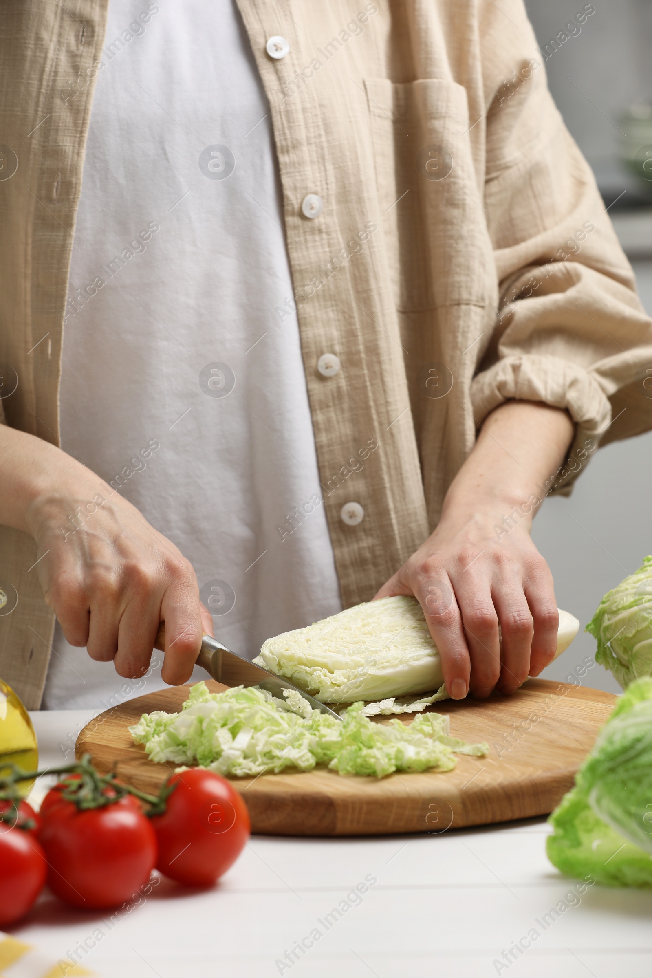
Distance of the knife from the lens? 87.2 cm.
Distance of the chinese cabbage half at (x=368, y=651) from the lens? 90.2 cm.
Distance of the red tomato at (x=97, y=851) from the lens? 62.1 cm.
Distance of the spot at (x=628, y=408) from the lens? 114.1 cm.
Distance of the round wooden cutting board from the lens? 72.5 cm.
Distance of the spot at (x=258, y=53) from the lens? 100.9 cm.
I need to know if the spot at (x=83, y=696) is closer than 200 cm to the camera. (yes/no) Yes.
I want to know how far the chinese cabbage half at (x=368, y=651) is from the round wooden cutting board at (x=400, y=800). 18.7 cm.
